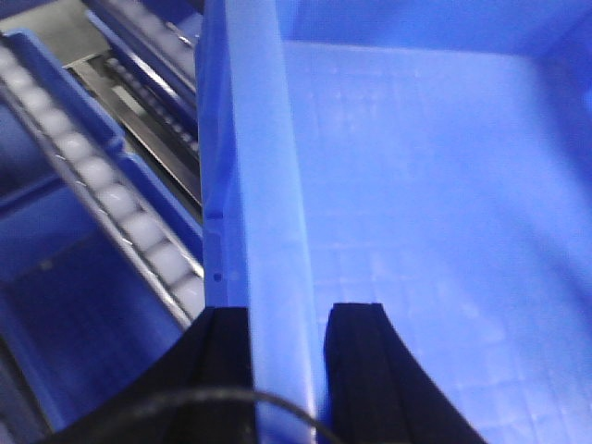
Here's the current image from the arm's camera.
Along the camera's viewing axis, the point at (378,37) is 33.4 cm out.
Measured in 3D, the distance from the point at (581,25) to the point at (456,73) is 11.8 cm.
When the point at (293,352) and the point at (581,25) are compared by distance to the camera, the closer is the point at (293,352).
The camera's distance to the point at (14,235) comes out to 79.2 cm.
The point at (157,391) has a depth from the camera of 7.5 cm.
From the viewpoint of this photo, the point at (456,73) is 35.4 cm away.
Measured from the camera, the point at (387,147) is 31.6 cm away.
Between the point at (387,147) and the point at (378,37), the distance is 8.5 cm.
